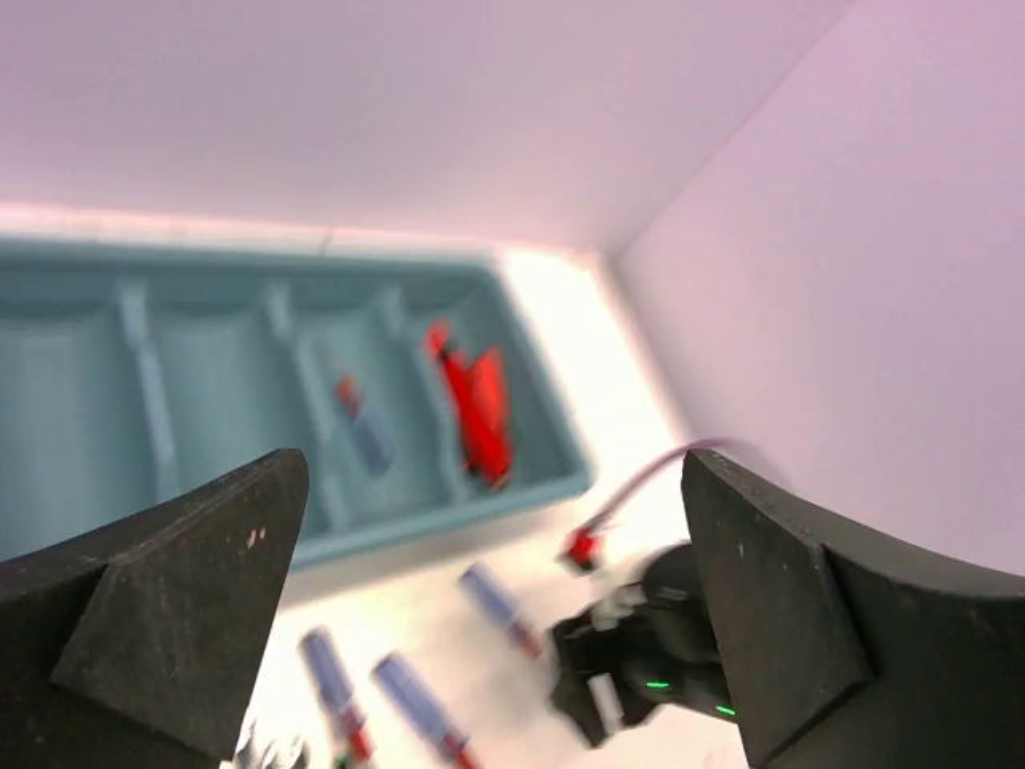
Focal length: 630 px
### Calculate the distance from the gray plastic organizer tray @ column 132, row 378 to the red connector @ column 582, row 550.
36.7 cm

